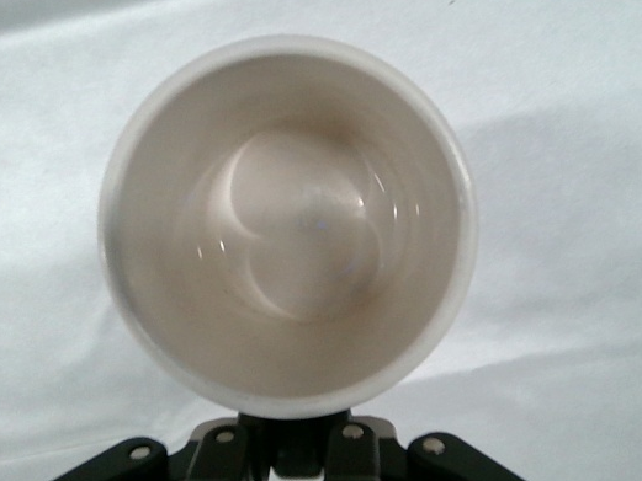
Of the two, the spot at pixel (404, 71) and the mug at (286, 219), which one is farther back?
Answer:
Comparing how far the spot at pixel (404, 71) and the mug at (286, 219) are from the camera, the farther is the spot at pixel (404, 71).
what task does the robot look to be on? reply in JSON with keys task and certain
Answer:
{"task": "grasping or holding a cup-like container", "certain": false}
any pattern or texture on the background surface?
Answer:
It's plain white with soft creases and faint shadows.
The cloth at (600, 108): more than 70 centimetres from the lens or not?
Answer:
no
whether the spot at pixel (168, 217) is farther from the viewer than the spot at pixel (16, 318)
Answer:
no
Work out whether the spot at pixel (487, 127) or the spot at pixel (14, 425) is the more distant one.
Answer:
Depth comparison of the spot at pixel (487, 127) and the spot at pixel (14, 425): the farther is the spot at pixel (14, 425).
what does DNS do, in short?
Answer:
Translates domain names to IP addresses
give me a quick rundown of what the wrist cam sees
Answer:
A round, pale cup-like container is seen from above, with its open top facing the camera and nothing obvious inside. It's in front of a white, slightly creased surface that looks like fabric. Black gripper parts with metal pins show along the bottom edge.
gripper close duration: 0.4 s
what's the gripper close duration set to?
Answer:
The gripper close duration is 0.4 s.
